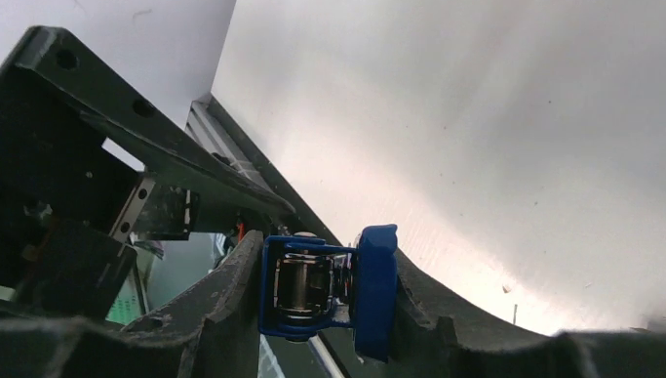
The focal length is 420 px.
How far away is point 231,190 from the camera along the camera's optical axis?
0.192m

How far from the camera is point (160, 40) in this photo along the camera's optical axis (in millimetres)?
685

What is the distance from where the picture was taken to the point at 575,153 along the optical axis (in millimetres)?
228

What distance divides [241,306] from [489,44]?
0.855 feet

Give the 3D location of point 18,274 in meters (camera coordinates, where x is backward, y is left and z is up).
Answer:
(-0.175, 0.134, -0.037)

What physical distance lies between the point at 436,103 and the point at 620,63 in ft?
0.391

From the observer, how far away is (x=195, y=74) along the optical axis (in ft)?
2.426

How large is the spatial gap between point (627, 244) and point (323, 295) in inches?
6.72

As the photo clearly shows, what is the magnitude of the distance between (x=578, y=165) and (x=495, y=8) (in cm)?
12.1

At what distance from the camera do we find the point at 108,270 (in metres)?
0.198

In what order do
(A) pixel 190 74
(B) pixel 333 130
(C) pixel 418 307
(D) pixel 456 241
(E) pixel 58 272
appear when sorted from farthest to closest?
(A) pixel 190 74 → (B) pixel 333 130 → (D) pixel 456 241 → (E) pixel 58 272 → (C) pixel 418 307

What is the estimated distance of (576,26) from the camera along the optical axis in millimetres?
235

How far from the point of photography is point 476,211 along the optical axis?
0.274 metres

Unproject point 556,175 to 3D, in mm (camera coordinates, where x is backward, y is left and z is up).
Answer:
(-235, -125, 8)

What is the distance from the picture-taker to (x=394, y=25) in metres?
0.356

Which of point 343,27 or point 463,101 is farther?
point 343,27

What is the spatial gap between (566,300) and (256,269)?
0.615 feet

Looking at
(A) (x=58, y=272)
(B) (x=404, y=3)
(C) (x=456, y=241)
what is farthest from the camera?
(B) (x=404, y=3)

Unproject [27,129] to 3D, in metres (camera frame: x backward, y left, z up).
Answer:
(-0.162, 0.120, 0.023)

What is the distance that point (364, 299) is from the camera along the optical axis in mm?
100

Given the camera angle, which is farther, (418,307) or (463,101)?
(463,101)

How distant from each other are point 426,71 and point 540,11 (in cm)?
8.9

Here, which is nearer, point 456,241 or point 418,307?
point 418,307
